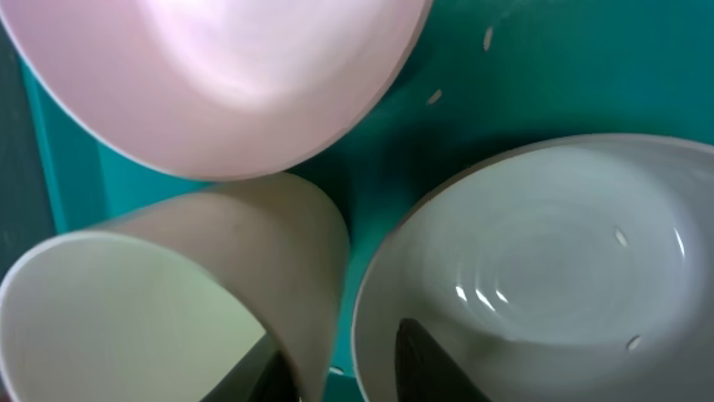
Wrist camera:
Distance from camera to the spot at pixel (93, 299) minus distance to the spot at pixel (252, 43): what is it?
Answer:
about -42 mm
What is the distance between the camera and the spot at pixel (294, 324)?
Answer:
about 78 mm
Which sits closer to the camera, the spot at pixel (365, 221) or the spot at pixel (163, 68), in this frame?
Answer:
the spot at pixel (163, 68)
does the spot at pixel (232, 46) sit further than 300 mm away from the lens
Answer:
nope
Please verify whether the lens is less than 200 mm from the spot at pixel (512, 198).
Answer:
yep
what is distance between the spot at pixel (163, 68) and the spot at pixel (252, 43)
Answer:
about 31 mm
